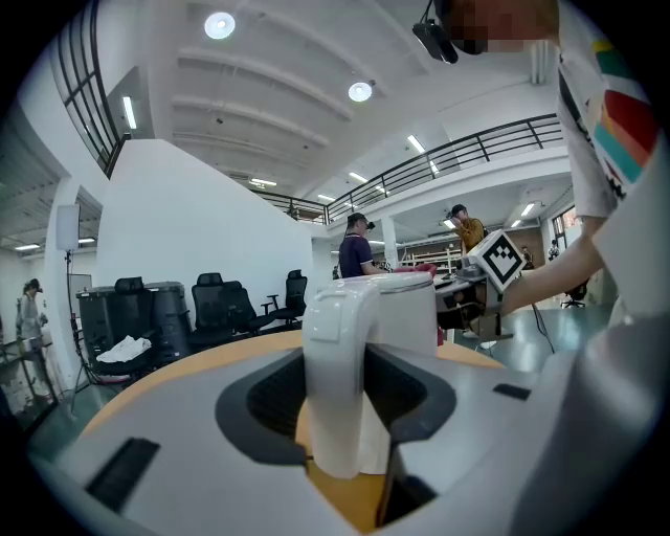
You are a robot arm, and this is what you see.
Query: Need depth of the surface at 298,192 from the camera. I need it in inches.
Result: 314.9
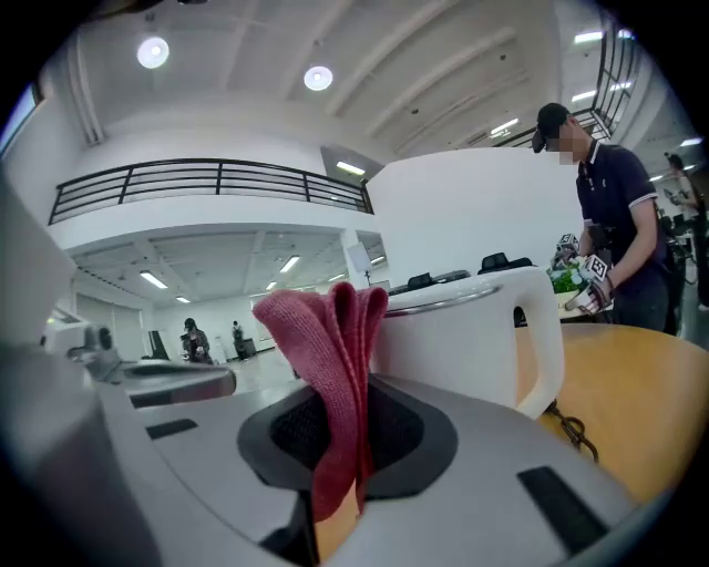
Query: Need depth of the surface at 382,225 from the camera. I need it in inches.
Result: 139.6
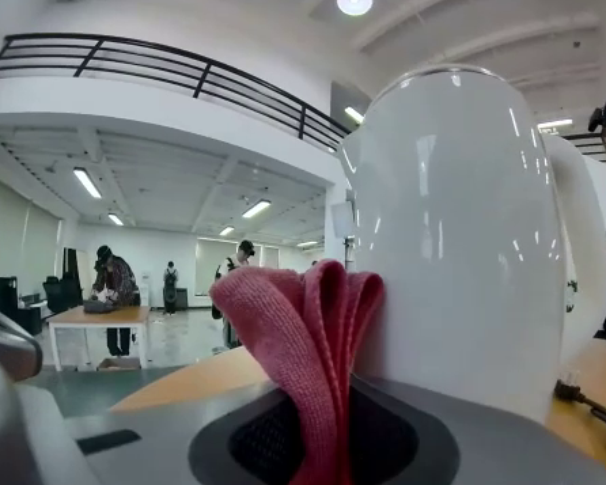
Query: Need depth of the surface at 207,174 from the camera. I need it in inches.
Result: 131.4
